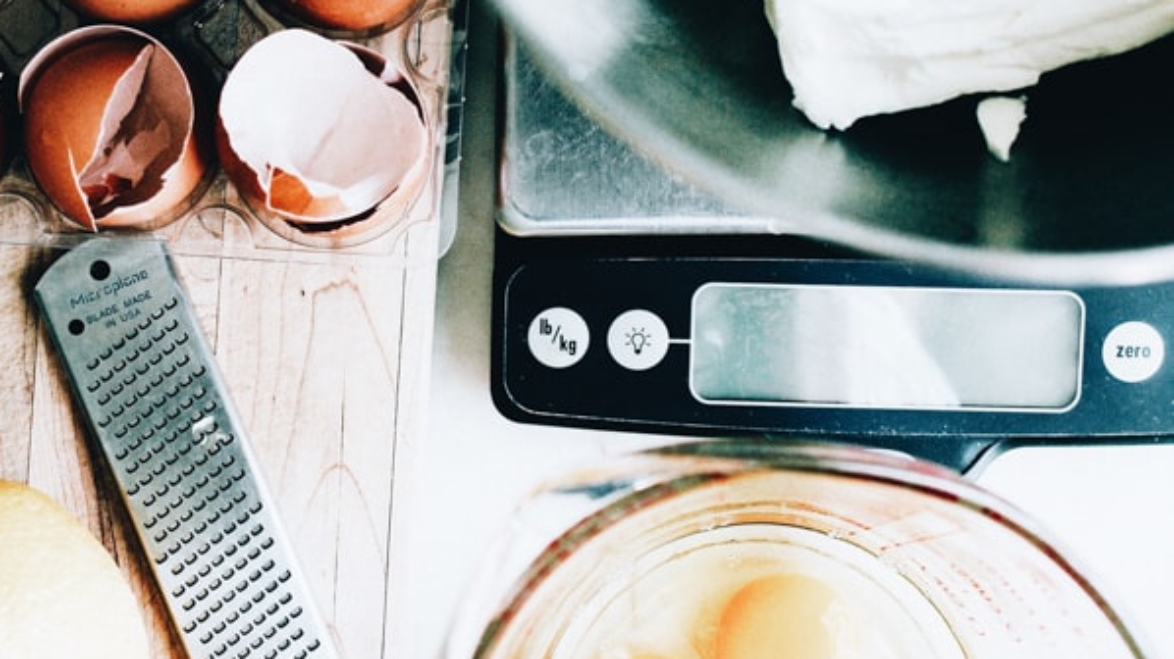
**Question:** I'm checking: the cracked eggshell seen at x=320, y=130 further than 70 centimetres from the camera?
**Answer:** Nope

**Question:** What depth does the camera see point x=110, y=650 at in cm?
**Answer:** 52.0

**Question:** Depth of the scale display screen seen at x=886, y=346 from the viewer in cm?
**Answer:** 53.5

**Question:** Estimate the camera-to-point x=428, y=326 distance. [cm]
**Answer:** 55.5

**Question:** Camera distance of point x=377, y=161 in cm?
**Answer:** 52.0

